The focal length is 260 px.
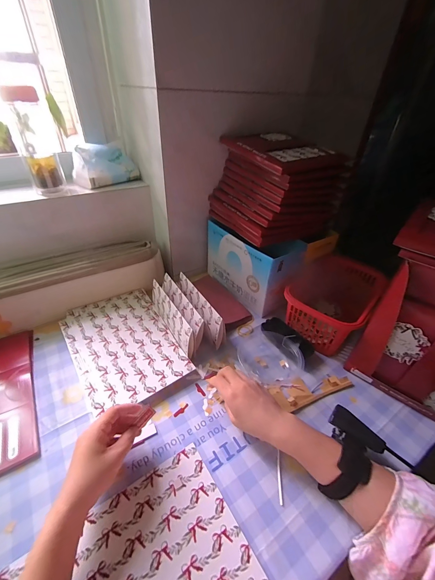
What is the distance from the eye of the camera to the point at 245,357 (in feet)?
1.673

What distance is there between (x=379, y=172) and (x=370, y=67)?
0.348 m

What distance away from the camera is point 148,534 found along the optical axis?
306 millimetres

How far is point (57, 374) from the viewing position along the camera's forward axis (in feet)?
1.542

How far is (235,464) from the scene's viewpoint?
0.367 m

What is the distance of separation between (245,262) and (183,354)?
237 mm

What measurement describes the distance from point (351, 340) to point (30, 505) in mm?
575

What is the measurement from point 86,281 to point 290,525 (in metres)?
0.591

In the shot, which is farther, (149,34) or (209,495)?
(149,34)

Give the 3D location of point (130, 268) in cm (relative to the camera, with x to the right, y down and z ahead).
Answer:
(-22.4, -5.4, 66.6)

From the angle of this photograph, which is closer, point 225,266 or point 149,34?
point 149,34

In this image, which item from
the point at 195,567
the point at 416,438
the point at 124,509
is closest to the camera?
the point at 195,567

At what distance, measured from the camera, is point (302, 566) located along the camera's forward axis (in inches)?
11.42

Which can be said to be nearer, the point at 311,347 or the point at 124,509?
the point at 124,509

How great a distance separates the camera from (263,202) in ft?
1.671

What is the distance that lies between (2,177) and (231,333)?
918mm

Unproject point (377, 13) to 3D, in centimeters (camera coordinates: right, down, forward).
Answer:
(50.0, -86.6, 80.7)

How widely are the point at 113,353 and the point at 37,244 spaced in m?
0.560

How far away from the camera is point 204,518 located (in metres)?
0.319

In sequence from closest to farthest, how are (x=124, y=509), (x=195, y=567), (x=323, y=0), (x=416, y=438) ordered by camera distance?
(x=195, y=567) → (x=124, y=509) → (x=416, y=438) → (x=323, y=0)

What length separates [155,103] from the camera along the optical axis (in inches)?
18.22

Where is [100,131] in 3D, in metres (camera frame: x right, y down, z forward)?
(-0.283, -0.382, 0.622)

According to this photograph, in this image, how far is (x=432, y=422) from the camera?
1.379 ft
